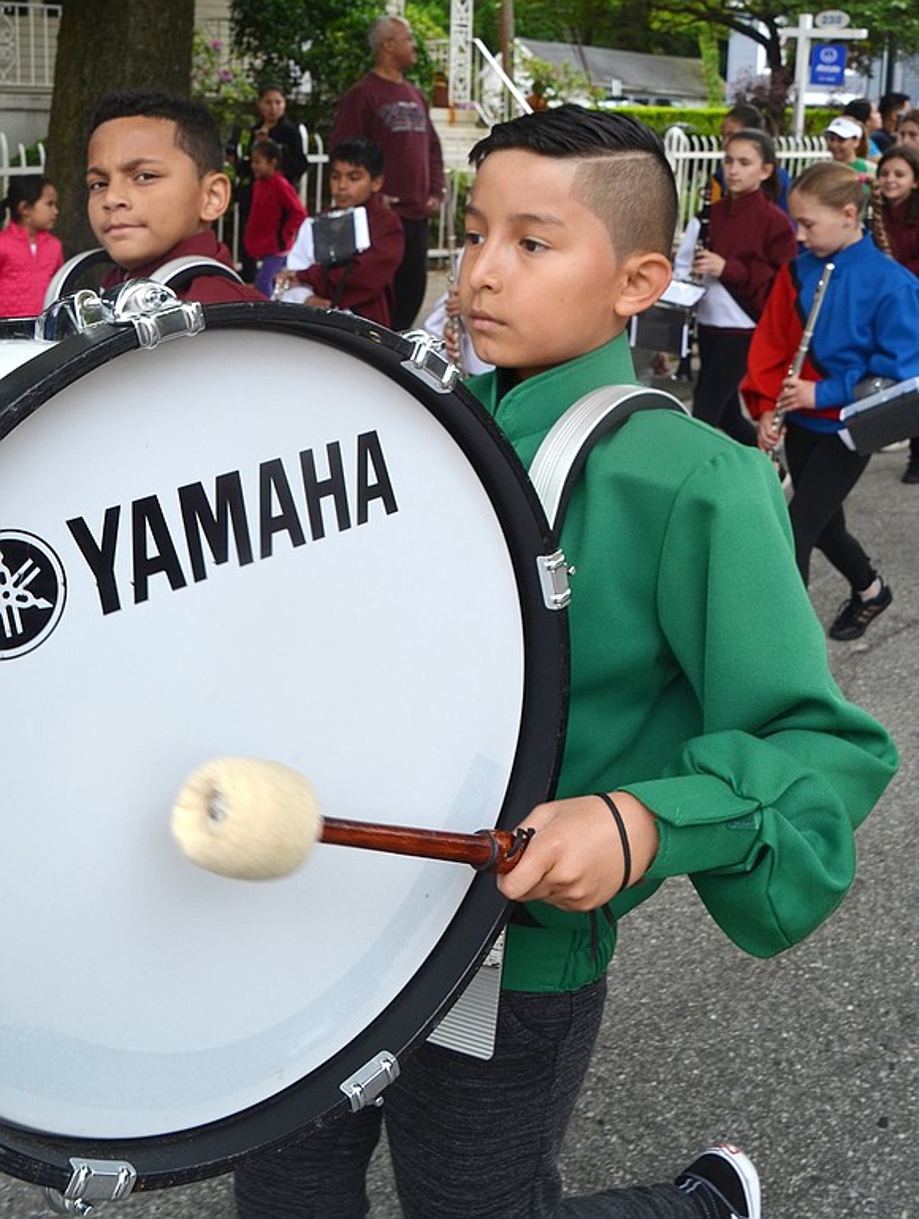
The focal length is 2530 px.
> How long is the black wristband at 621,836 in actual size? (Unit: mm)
64 mm
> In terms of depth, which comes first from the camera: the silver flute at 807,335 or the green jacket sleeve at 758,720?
The green jacket sleeve
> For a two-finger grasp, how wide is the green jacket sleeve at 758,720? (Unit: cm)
17.0 cm
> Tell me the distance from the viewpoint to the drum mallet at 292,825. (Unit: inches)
58.1 in
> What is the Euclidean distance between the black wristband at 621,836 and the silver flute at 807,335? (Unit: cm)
265.2 cm
